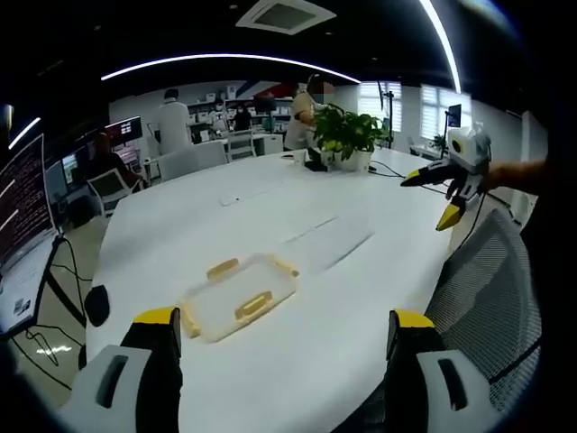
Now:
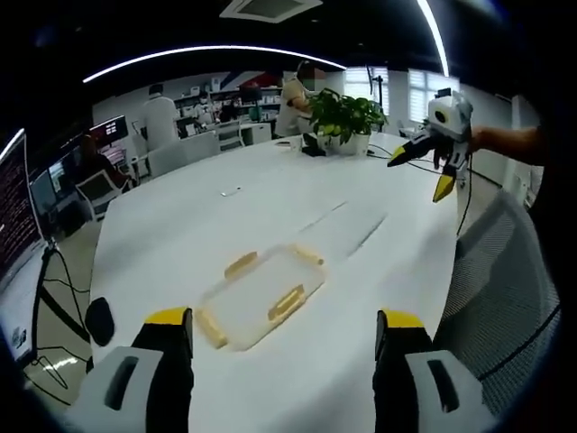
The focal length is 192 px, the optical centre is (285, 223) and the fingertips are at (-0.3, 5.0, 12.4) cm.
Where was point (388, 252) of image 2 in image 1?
[365, 269]
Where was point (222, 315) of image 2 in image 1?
[199, 311]
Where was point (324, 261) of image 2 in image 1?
[299, 273]
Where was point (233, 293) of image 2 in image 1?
[213, 294]
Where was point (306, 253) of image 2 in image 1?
[283, 263]
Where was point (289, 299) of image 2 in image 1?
[256, 303]
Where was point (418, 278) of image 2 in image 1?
[391, 298]
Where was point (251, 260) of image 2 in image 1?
[232, 265]
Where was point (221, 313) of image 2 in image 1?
[199, 309]
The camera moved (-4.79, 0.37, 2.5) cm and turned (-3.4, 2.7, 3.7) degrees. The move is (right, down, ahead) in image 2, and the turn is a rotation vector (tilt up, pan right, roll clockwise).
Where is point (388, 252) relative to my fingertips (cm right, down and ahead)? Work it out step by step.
Same point in image 1: (365, 269)
Lens distortion: too large to triangulate
Depth ≈ 30.4 cm
Right of the camera ≈ 18.4 cm
Down from the camera ≈ 5.2 cm
From the fingertips = (right, down, depth) - fingertips = (18.4, 5.2, 30.4) - (-0.3, 5.0, 12.4) = (18.7, 0.2, 18.0) cm
Would the fingertips close on that exact spot? no
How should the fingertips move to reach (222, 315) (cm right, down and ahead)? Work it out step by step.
Same point in image 1: (199, 311)
Lens distortion: too large to triangulate
Depth ≈ 22.7 cm
Right of the camera ≈ -8.6 cm
Down from the camera ≈ 12.5 cm
From the fingertips = (right, down, depth) - fingertips = (-8.6, 12.5, 22.7) - (-0.3, 5.0, 12.4) = (-8.3, 7.5, 10.3) cm
Would the fingertips close on that exact spot? no
